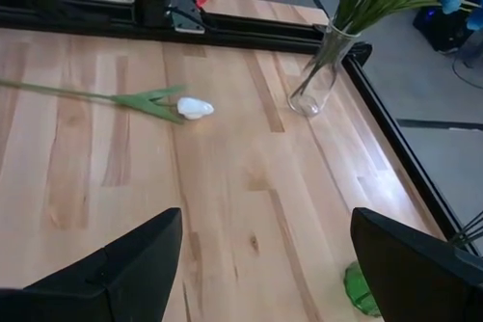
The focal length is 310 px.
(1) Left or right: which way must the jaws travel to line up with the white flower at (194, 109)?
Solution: Left
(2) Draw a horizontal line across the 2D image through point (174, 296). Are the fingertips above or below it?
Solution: Above
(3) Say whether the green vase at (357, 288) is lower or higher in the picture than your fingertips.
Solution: Lower
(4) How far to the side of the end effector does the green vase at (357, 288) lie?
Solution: Right by 110 millimetres
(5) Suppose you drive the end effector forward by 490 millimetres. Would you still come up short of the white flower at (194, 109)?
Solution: No
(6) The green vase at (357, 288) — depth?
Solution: 336 millimetres
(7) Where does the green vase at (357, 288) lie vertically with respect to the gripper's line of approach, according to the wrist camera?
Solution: Down by 182 millimetres
